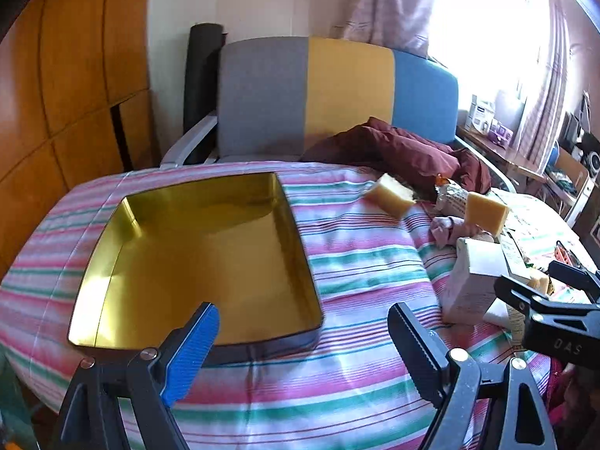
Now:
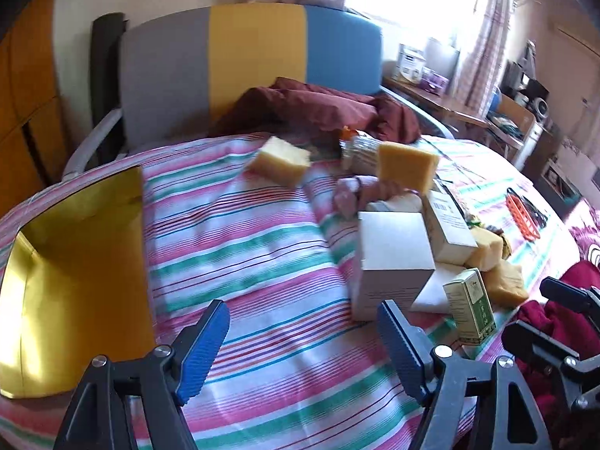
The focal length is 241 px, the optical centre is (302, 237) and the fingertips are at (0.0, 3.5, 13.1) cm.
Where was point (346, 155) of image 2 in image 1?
[440, 198]
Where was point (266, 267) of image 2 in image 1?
[385, 273]
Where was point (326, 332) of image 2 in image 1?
[426, 326]
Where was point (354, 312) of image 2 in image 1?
[446, 315]
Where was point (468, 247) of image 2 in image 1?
[524, 278]
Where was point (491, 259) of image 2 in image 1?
[539, 291]
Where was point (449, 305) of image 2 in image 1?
[509, 318]
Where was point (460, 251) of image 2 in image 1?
[519, 280]
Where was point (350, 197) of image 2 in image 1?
[445, 231]
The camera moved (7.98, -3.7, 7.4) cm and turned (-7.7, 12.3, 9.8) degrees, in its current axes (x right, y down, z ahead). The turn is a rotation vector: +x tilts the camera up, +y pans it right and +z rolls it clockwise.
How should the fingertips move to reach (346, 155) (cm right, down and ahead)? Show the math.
In image 1: (440, 198)
Lens distortion: too large to triangulate
Estimated depth ≈ 33.0 cm
Right of the camera ≈ 6.4 cm
Down from the camera ≈ -11.9 cm
Offset = (right, down, depth) - fingertips = (6.4, -11.9, 33.0) - (0.0, 3.5, 13.1) = (6.4, -15.4, 19.9) cm
Between the fingers? no
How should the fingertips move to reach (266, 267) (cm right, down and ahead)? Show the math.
In image 1: (385, 273)
Lens distortion: too large to triangulate
Estimated depth ≈ 24.0 cm
Right of the camera = (x - centre x) · depth / focal length = (266 - 302) · 24.0 / 241 = -3.6 cm
Down from the camera = (y - centre y) · depth / focal length = (267 - 237) · 24.0 / 241 = 3.0 cm
Offset = (right, down, depth) - fingertips = (-3.6, 3.0, 24.0) - (0.0, 3.5, 13.1) = (-3.6, -0.5, 10.9) cm
Between the fingers? no
